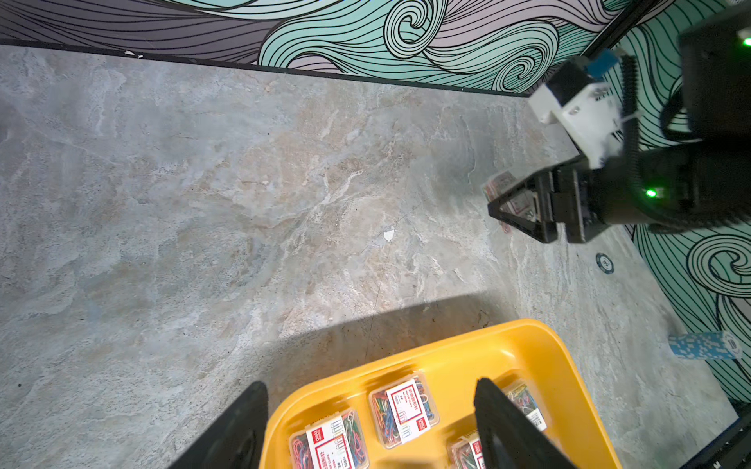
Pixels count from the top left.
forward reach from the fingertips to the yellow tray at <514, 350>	194 mm
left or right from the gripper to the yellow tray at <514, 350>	right
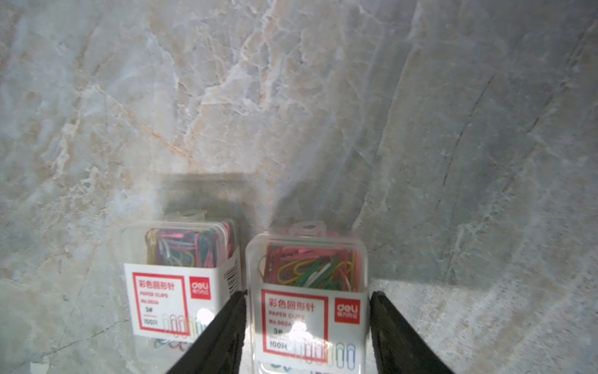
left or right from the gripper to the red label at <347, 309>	right
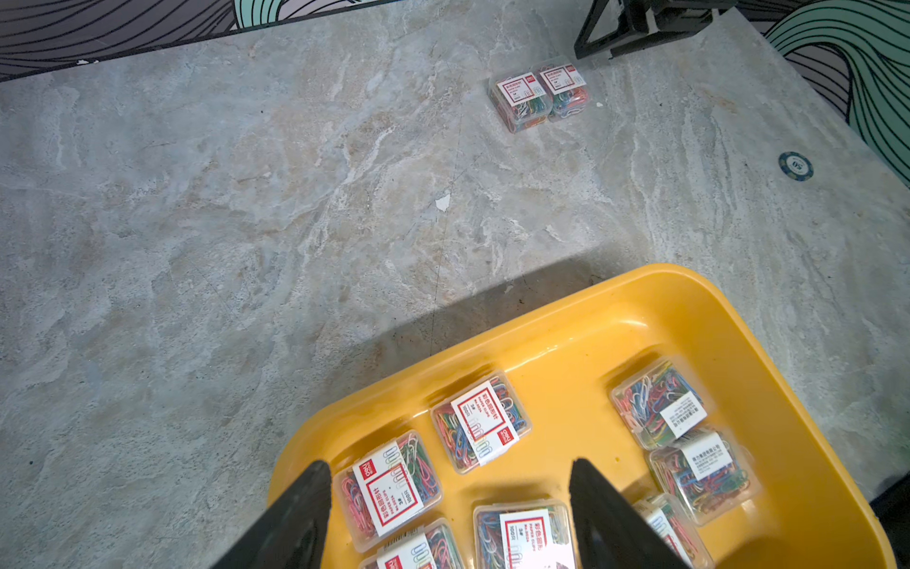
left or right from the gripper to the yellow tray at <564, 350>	right
